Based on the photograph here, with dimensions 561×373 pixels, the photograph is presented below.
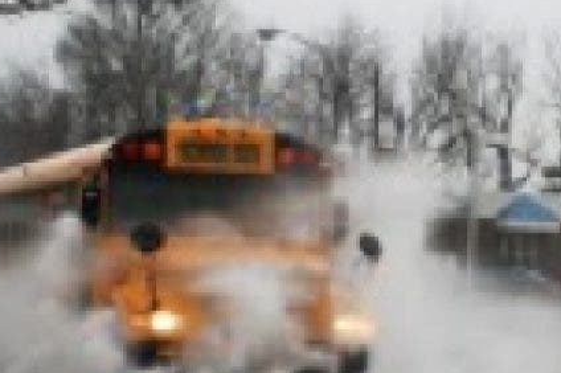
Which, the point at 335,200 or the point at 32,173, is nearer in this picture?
the point at 335,200

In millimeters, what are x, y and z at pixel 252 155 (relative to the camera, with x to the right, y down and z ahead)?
(-275, -302, 17514)

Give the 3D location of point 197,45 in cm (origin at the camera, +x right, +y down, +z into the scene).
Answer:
(-274, -467, 5994)

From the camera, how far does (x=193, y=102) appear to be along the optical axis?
5474cm

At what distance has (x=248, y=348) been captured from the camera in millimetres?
16901

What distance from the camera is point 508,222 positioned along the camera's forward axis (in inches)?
1495

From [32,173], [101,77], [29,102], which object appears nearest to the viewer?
[32,173]

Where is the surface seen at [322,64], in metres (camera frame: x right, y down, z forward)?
(1.81, -5.30, 78.01)

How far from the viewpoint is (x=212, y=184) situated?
683 inches

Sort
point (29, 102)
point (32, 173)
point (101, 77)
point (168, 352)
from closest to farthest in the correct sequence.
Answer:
point (168, 352), point (32, 173), point (101, 77), point (29, 102)

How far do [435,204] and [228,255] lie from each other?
4.69 metres

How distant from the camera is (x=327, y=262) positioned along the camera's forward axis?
17.2 meters

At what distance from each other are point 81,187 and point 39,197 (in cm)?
236

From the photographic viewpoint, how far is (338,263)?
17.4 meters

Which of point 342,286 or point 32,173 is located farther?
point 32,173

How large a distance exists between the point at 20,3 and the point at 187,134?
5.83m

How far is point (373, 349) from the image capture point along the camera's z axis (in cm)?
1869

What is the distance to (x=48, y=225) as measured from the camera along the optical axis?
1906 centimetres

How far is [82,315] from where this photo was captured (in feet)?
57.2

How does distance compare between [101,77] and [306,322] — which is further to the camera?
[101,77]

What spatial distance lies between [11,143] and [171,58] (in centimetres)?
1119

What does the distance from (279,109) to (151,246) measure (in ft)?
182

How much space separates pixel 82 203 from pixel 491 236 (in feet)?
138
